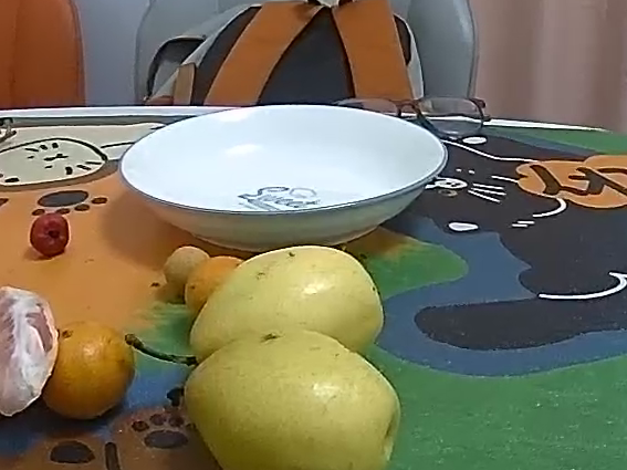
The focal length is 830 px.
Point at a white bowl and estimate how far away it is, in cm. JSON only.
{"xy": [253, 178], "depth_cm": 55.4}
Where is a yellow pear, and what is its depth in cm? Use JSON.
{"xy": [296, 418], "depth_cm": 26.2}
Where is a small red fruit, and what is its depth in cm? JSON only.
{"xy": [50, 233], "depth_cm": 47.0}
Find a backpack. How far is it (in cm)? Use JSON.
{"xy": [309, 49], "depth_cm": 97.9}
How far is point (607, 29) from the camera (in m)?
1.627
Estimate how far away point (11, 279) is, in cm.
44.9
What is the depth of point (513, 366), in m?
0.368
